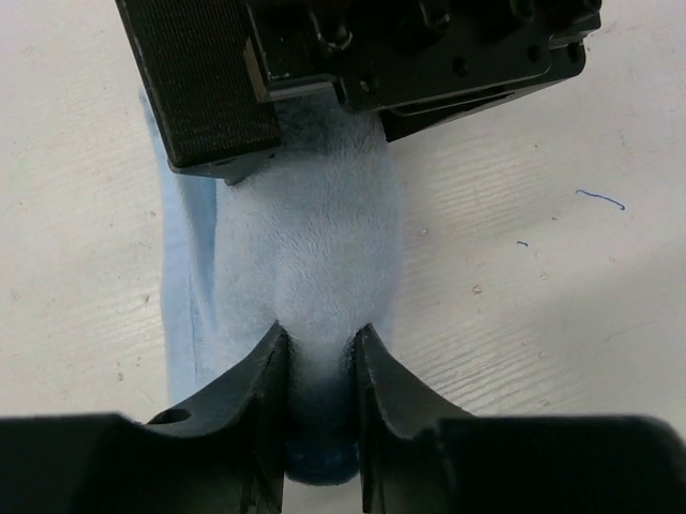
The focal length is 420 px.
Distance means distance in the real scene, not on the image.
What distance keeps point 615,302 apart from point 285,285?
154 mm

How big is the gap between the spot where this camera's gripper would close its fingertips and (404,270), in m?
0.064

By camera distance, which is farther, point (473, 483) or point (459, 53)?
point (459, 53)

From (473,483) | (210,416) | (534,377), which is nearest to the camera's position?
(473,483)

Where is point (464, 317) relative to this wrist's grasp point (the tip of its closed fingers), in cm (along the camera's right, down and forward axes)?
(6.6, 0.0, 4.2)

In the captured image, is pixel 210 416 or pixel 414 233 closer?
pixel 210 416

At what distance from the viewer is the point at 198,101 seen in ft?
0.275

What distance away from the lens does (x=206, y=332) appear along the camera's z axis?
179mm

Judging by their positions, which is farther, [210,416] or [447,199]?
[447,199]

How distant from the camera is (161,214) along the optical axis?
0.665 ft

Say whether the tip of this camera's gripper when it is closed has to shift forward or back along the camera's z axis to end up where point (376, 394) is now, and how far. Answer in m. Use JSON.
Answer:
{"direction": "back", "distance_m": 0.063}

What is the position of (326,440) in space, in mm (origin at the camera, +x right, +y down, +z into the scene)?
(-4, 54, 129)

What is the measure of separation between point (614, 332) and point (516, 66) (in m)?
0.153

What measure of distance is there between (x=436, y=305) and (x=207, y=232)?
0.347ft

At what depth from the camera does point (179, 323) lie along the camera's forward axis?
0.193 metres

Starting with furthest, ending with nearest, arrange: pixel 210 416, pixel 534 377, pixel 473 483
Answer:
pixel 534 377
pixel 210 416
pixel 473 483

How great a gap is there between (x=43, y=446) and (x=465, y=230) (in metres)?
0.185

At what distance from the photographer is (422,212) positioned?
198 millimetres

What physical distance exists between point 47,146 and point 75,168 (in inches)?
0.78

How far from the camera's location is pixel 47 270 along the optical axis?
201 mm

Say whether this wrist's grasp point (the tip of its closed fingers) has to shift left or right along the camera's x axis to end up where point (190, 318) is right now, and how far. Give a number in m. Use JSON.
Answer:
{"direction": "left", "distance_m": 0.059}

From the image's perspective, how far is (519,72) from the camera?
84 mm

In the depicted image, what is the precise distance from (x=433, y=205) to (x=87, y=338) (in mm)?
173

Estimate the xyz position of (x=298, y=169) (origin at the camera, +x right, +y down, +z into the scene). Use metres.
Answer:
(-0.013, -0.030, 0.132)

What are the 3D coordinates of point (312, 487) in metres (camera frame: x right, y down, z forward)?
(-0.011, 0.095, 0.179)

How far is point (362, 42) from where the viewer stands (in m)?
0.072

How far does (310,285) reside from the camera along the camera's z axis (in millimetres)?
132
